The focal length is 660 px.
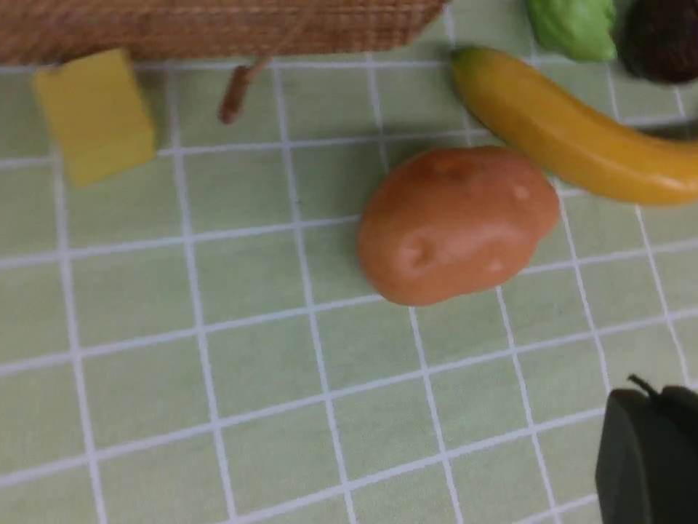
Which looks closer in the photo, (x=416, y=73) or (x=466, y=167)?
(x=466, y=167)

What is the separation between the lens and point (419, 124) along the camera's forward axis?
1.094 ft

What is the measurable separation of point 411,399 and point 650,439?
8.27 inches

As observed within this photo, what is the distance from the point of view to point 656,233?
0.356 meters

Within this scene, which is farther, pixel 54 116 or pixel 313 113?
pixel 313 113

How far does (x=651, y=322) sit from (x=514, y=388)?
0.091 m

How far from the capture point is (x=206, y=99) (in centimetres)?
30.8

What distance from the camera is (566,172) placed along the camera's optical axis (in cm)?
32.7

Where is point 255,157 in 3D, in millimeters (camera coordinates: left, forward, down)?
(43, 307, -48)

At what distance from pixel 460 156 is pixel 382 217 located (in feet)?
0.139

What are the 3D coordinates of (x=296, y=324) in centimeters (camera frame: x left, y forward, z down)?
(2.3, 29.3, 2.8)

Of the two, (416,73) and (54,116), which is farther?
(416,73)

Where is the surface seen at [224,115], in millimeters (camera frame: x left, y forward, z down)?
(56, 301, -66)

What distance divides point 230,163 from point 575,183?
0.175m

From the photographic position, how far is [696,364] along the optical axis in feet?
1.118

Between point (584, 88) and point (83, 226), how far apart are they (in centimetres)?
27.2

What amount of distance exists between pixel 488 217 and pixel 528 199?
0.074ft

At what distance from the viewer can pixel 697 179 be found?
0.326m

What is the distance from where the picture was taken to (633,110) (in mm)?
374

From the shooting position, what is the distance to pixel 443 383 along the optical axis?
0.994ft

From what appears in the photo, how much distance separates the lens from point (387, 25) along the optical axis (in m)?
0.289
